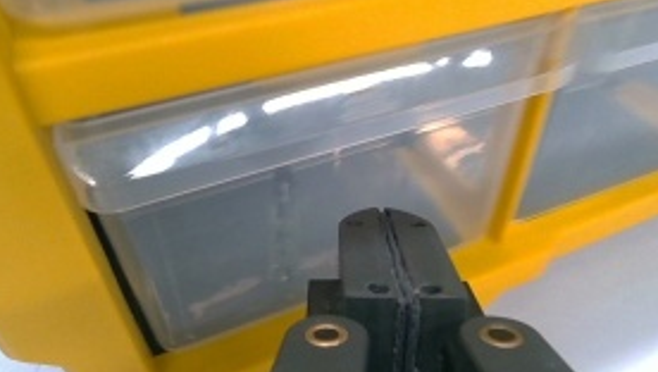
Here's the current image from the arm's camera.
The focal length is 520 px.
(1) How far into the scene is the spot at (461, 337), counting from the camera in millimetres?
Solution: around 71 millimetres
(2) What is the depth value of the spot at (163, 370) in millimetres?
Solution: around 139 millimetres
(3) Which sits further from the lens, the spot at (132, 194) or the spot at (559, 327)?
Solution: the spot at (559, 327)
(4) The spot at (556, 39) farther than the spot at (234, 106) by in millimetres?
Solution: around 25 millimetres
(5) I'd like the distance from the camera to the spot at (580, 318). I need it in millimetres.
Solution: around 186 millimetres
